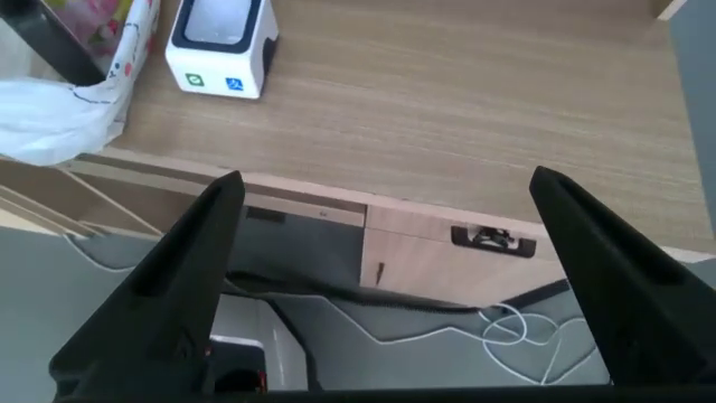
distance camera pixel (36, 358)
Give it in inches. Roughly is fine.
37

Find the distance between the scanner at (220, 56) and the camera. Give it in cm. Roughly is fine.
38

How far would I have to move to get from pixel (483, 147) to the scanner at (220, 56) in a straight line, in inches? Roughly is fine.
12

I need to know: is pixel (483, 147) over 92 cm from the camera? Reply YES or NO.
NO.

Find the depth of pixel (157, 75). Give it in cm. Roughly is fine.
43

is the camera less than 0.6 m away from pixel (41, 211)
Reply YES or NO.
NO.

